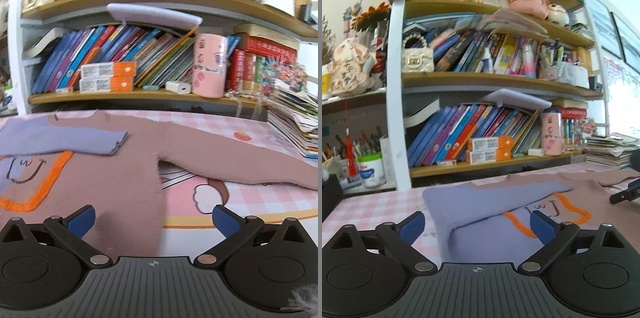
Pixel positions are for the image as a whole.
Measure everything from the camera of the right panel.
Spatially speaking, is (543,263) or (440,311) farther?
(543,263)

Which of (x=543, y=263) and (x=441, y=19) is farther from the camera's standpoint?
(x=441, y=19)

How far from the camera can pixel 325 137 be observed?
592 millimetres

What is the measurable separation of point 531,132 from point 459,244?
1.878 feet

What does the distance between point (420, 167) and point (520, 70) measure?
1.707ft

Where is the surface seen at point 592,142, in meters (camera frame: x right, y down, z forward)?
(0.479, -0.077, 0.683)

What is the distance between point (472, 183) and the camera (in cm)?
50.4

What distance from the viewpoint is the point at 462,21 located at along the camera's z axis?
0.490 m

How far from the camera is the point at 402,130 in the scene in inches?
17.96

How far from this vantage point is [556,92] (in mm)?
765

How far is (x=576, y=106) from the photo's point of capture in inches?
30.78

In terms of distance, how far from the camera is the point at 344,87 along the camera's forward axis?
0.373 meters

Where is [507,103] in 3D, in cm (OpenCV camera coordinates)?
(9.4, -19.7, 62.5)

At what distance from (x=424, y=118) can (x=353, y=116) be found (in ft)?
1.329

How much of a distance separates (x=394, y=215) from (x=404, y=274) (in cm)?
31.8

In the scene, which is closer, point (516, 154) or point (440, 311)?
point (440, 311)

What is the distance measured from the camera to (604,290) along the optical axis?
1.45 inches
